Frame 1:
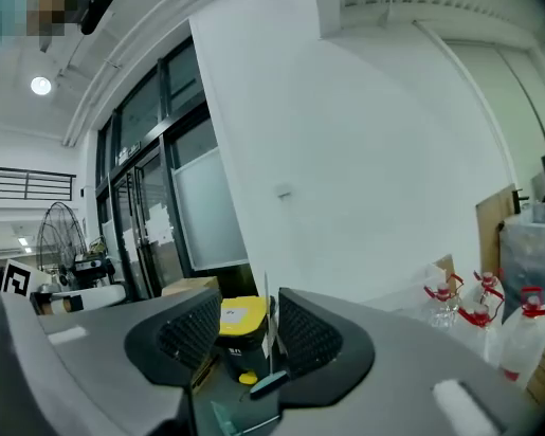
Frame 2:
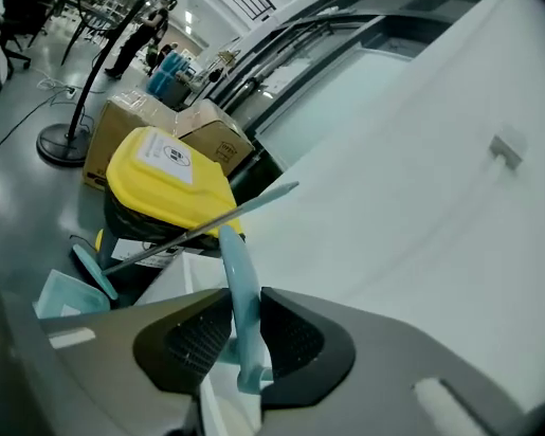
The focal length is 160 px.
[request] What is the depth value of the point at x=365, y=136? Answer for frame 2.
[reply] 1.1 ft
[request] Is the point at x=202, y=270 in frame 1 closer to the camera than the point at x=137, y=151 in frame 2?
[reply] no
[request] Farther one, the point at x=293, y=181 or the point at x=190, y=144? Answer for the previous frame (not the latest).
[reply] the point at x=190, y=144
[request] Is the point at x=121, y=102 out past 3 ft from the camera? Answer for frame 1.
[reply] yes
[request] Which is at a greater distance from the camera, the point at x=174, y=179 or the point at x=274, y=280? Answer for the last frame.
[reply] the point at x=274, y=280
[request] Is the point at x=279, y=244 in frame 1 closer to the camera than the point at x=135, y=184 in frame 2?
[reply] no
